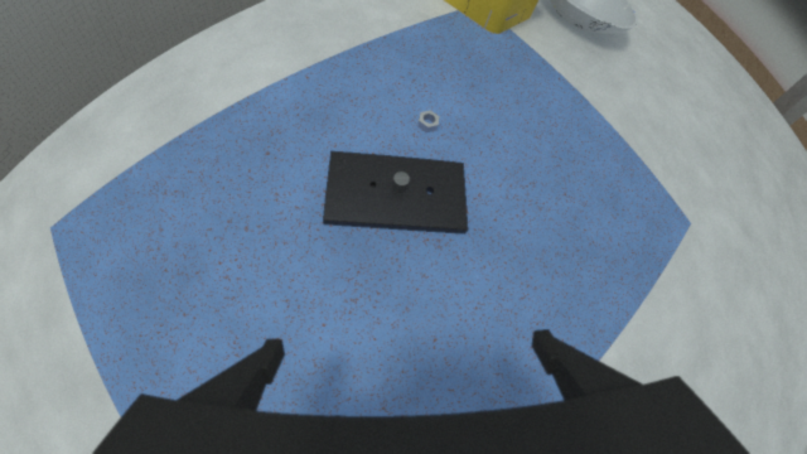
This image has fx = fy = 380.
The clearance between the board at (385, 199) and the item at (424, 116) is 31 millimeters.
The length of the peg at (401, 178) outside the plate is 12 millimeters.
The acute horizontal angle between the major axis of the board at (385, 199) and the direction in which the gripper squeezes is 2°.
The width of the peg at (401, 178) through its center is 11 millimeters.
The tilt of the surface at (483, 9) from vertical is 0°.
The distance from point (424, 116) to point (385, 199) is 88 millimeters.
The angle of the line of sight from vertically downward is 24°.
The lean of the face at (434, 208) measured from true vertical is 90°.
